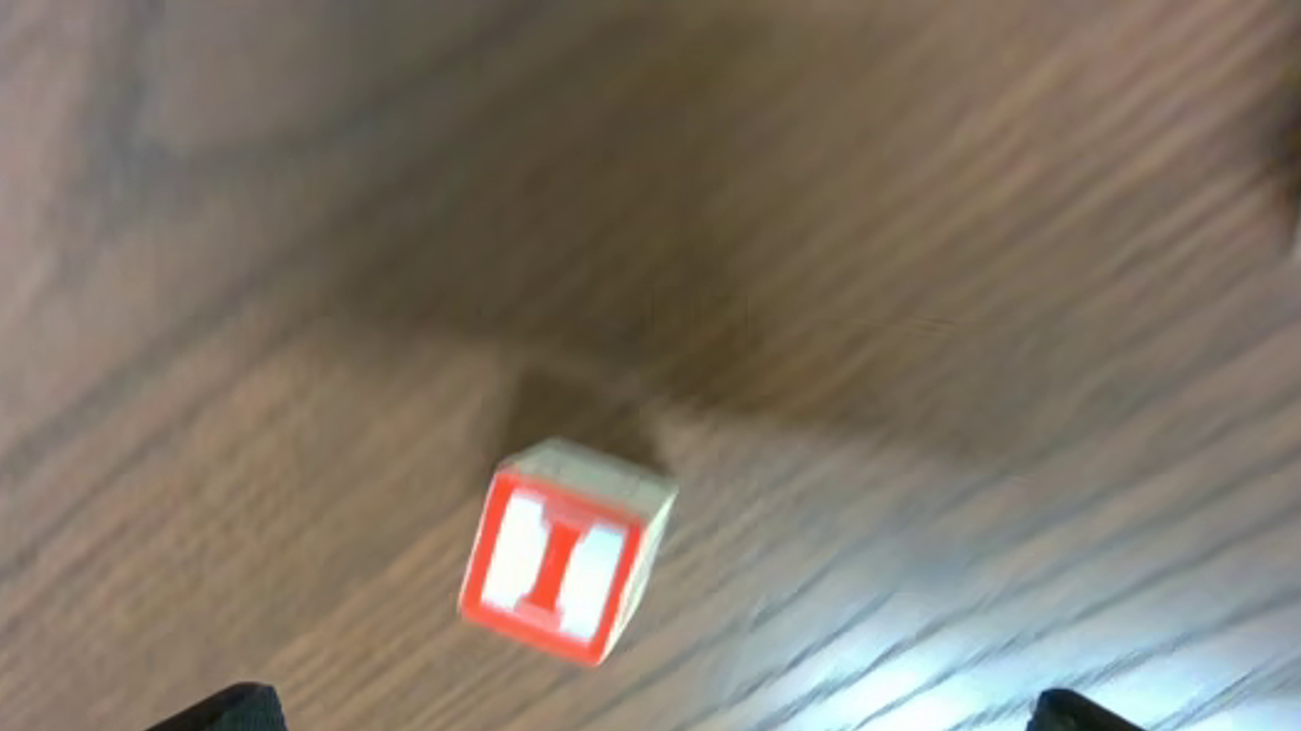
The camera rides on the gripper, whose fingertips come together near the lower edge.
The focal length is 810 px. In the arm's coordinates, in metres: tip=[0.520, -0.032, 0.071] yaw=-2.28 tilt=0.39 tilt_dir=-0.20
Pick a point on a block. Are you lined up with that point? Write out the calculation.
Block: pixel (576, 505)
Going straight down, the gripper lands at: (713, 563)
Gap right in the image ≈ -0.021 m
Gap up in the image ≈ 0.017 m
Image right, in the arm's axes = (cos(yaw), sin(yaw)) = (cos(-2.28), sin(-2.28)) = (-0.651, -0.759)
Image up, in the arm's axes = (-sin(yaw), cos(yaw)) = (0.759, -0.651)
Move = gap right · image right + gap up · image up = -0.021 · (-0.651, -0.759) + 0.017 · (0.759, -0.651) = (0.027, 0.005) m
Goal = tip + move = (0.520, -0.032) + (0.027, 0.005) = (0.547, -0.027) m
Distance to move = √(0.027² + 0.005²) = 0.027 m
Lined up (within 0.02 m)? 0.027 ≥ 0.02, so no
